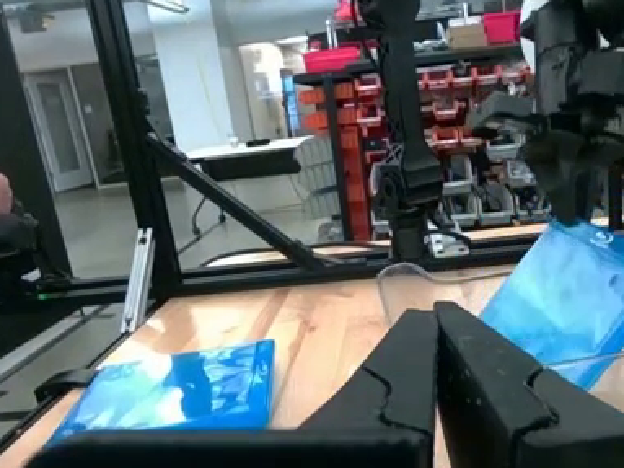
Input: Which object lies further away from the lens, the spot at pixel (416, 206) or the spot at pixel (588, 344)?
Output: the spot at pixel (416, 206)
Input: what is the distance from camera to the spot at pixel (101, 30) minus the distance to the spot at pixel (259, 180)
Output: roughly -361.1 centimetres
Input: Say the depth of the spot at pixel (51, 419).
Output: roughly 52.3 centimetres
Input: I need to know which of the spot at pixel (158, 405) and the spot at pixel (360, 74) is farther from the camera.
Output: the spot at pixel (360, 74)
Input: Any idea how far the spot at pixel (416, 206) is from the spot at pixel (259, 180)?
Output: roughly 368.4 centimetres
